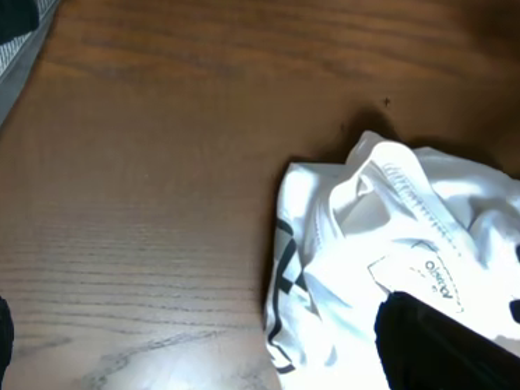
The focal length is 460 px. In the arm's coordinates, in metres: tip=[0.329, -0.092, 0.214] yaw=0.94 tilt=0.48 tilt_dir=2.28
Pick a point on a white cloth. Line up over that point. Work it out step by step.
White cloth: pixel (406, 220)
Where the gripper would land: (157, 209)
Error right in the image: about 0.141 m
Error up in the image: about 0.000 m
Image right, in the arm's axes = (cos(yaw), sin(yaw)) = (cos(0.94), sin(0.94)) = (0.590, 0.808)
Image up, in the arm's axes = (-sin(yaw), cos(yaw)) = (-0.808, 0.590)
Move = error right * image right + error up * image up = 0.141 * (0.590, 0.808) + 0.000 * (-0.808, 0.590) = (0.083, 0.114) m
Goal = tip + move = (0.329, -0.092) + (0.083, 0.114) = (0.412, 0.022) m
Distance to move = sqrt(0.083^2 + 0.114^2) = 0.141 m
Lined up before the move (within 0.02 m)? 0.141 >= 0.02, so no
